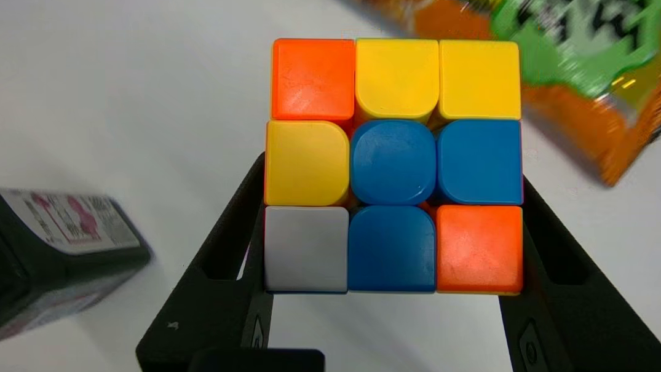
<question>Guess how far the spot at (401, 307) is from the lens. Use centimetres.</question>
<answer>Roughly 25.7 cm.</answer>
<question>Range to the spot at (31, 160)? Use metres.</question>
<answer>I'd estimate 0.251 m.</answer>
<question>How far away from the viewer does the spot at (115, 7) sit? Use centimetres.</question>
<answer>Estimated at 28.0 cm.</answer>
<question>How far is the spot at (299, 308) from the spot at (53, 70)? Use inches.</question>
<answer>Around 9.5 in, point to point.</answer>
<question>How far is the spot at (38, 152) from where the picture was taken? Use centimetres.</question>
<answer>Roughly 25.2 cm from the viewpoint.</answer>
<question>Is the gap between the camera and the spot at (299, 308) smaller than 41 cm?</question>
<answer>Yes</answer>
